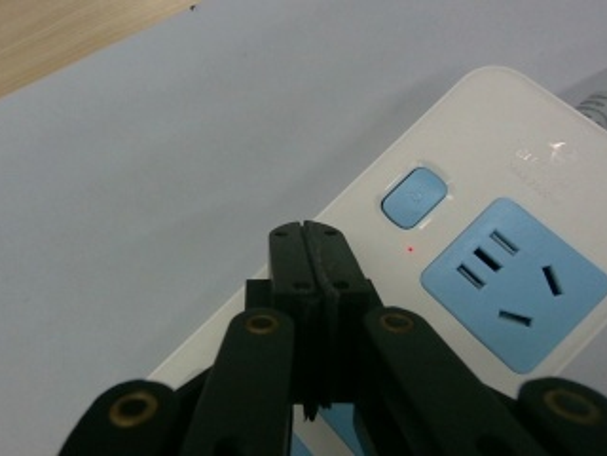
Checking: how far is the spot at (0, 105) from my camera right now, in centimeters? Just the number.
17.6
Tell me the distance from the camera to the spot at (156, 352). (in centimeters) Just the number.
14.2
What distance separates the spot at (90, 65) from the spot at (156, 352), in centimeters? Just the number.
13.1
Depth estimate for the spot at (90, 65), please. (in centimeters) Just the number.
17.8
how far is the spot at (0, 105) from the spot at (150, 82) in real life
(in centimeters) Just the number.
7.3
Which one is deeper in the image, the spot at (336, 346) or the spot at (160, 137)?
spot at (160, 137)
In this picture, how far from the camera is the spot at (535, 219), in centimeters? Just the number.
11.4
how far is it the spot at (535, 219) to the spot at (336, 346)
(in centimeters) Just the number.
7.0
